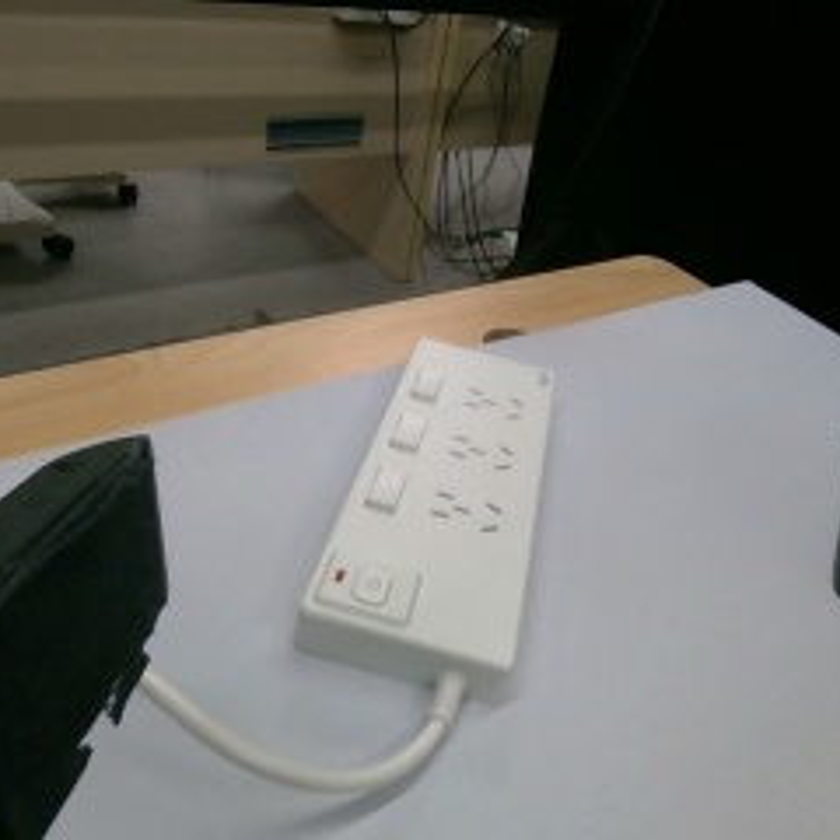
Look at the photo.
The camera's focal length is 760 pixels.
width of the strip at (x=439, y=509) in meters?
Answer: Maybe 0.09 m.
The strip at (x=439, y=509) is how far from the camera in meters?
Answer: Its depth is about 0.35 m.
